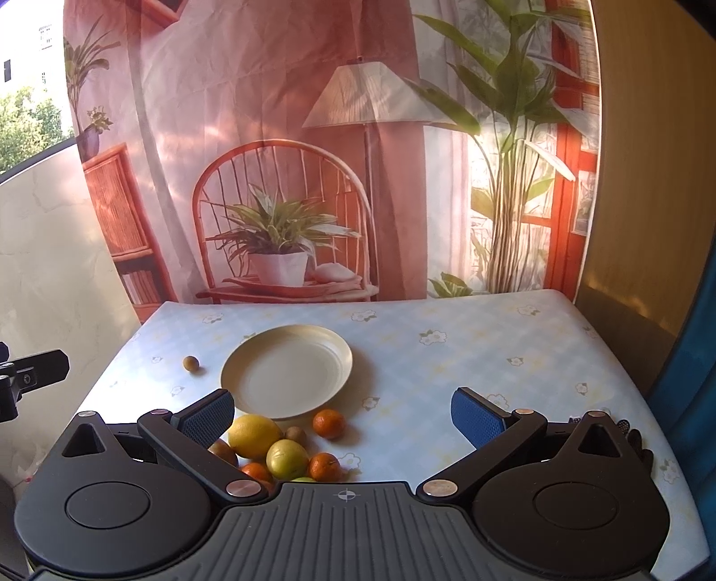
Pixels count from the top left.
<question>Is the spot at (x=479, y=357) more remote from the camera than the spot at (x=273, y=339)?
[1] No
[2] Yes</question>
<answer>[1]</answer>
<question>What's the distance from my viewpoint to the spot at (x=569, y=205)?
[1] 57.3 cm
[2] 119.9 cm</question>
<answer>[1]</answer>
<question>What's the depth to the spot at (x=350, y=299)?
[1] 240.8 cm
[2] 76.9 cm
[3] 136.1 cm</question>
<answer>[2]</answer>
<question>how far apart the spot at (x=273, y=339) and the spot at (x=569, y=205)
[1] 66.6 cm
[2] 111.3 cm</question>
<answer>[1]</answer>
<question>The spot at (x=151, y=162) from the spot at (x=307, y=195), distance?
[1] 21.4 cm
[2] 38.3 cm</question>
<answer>[2]</answer>
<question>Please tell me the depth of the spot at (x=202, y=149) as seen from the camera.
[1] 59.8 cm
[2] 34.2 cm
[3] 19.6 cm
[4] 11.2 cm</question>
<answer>[1]</answer>
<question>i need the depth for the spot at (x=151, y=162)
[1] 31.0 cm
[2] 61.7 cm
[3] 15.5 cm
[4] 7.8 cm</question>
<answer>[2]</answer>
